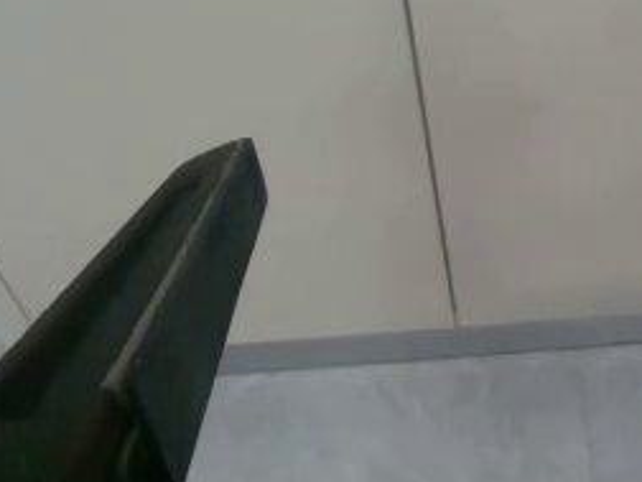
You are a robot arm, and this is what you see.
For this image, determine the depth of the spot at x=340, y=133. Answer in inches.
25.5 in
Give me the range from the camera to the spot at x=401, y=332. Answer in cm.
85.4 cm
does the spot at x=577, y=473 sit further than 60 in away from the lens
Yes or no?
no
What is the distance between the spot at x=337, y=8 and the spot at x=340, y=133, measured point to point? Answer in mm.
106 mm
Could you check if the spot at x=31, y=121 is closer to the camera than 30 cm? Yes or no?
no
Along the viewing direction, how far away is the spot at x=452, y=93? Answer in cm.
61.1 cm
